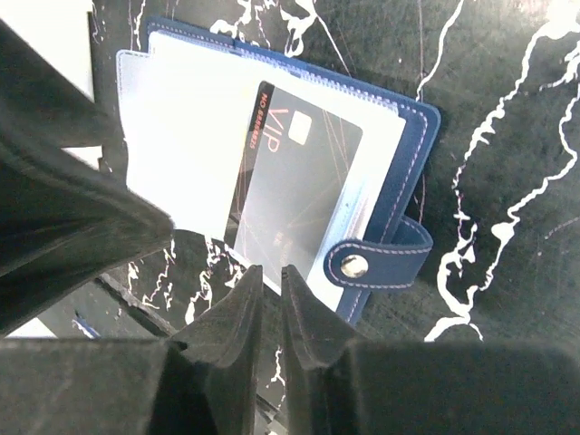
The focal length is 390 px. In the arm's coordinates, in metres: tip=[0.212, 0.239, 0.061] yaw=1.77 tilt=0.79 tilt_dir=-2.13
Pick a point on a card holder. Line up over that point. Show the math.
Card holder: at (372, 263)
Where the gripper would land: (312, 243)
Gap right in the picture ≈ 0.036 m
Gap up in the picture ≈ 0.009 m, after correcting for the viewing angle (in raw pixels, the point is below the landing spot)
Picture right, in the arm's axes = (cos(yaw), sin(yaw)) = (cos(1.77), sin(1.77)) = (-0.198, 0.980)
Picture up, in the arm's axes = (-sin(yaw), cos(yaw)) = (-0.980, -0.198)
Move = gap right × picture right + gap up × picture up = 0.036 × (-0.198, 0.980) + 0.009 × (-0.980, -0.198) = (-0.016, 0.033) m
Goal = tip + move = (0.212, 0.239) + (-0.016, 0.033) = (0.196, 0.272) m
Length of the move = √((-0.016)² + 0.033²) = 0.037 m
Already lined up (within 0.02 m)? 0.037 ≥ 0.02, so no
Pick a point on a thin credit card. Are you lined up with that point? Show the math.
Thin credit card: at (302, 142)
Where the gripper would land: (312, 243)
Gap right in the picture ≈ -0.008 m
Gap up in the picture ≈ 0.043 m
Picture right, in the arm's axes = (cos(yaw), sin(yaw)) = (cos(1.77), sin(1.77)) = (-0.198, 0.980)
Picture up, in the arm's axes = (-sin(yaw), cos(yaw)) = (-0.980, -0.198)
Move = gap right × picture right + gap up × picture up = -0.008 × (-0.198, 0.980) + 0.043 × (-0.980, -0.198) = (-0.041, -0.016) m
Goal = tip + move = (0.212, 0.239) + (-0.041, -0.016) = (0.171, 0.223) m
Length of the move = √((-0.041)² + (-0.016)²) = 0.044 m
Lined up (within 0.02 m)? 0.044 ≥ 0.02, so no
